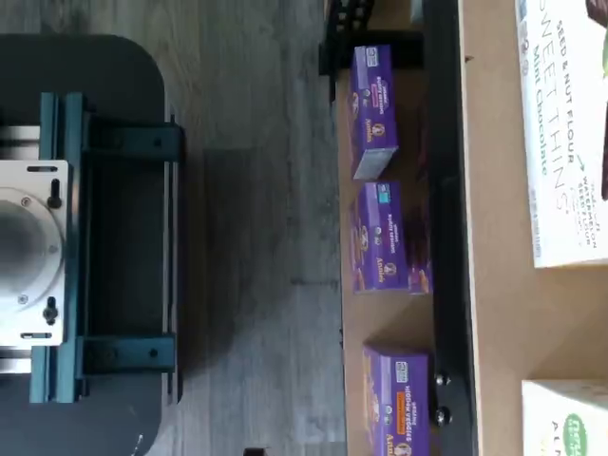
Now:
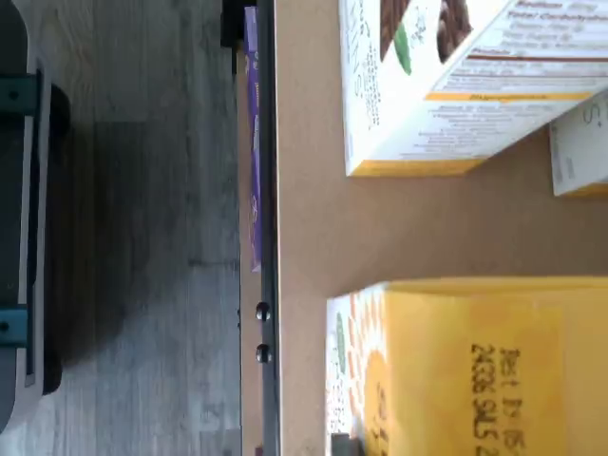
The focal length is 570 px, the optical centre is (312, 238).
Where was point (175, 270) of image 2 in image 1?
[279, 289]
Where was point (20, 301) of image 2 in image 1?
[164, 329]
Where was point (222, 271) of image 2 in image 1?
[323, 289]
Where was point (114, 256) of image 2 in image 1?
[224, 275]
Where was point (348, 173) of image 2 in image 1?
[537, 265]
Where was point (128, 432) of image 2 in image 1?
[239, 441]
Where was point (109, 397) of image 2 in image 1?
[222, 408]
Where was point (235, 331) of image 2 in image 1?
[336, 347]
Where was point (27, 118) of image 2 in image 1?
[166, 163]
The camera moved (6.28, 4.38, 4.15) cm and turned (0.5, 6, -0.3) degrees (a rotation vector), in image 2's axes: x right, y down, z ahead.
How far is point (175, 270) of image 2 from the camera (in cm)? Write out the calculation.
Same point in image 1: (279, 289)
Lens distortion: small
Without the rotation = (279, 289) rotated by (-0.5, -6, 0.3) degrees = (218, 294)
Shift in x = 218 − 175 = 43 px
Pixels from centre = 218 − 312 = -94 px
Depth = (focal length × move right − pixels from centre × move ahead) / shift = (570 × 6.28 − (-94) × 4.15) / 43 = (3579.6 − (-390.1)) / 43 = 3969.7 / 43 = 92.3 cm
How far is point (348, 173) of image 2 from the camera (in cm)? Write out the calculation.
Same point in image 1: (537, 265)
Lens distortion: small
Without the rotation = (537, 265) rotated by (-0.5, -6, 0.3) degrees = (470, 270)
Shift in x = 470 − 348 = 122 px
Pixels from centre = 470 − 312 = 158 px
Depth = (focal length × move right − pixels from centre × move ahead) / shift = (570 × 6.28 − 158 × 4.15) / 122 = (3579.6 − 655.7) / 122 = 2923.9 / 122 = 24.0 cm
